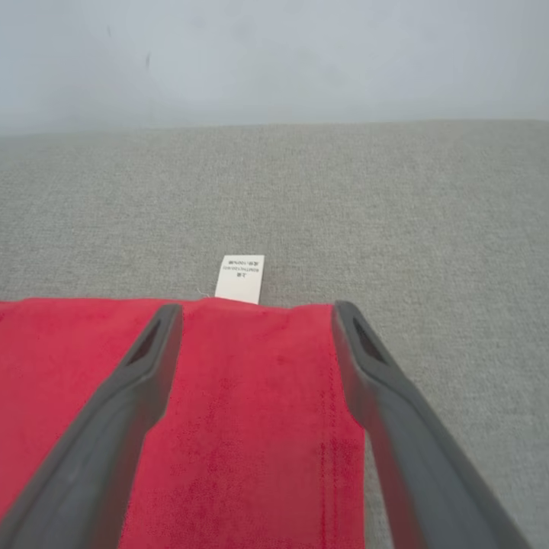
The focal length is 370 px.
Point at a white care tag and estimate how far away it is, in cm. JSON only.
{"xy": [239, 277], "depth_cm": 23.2}
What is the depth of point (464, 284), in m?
0.231
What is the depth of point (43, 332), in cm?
21.3
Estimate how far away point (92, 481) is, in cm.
6.0
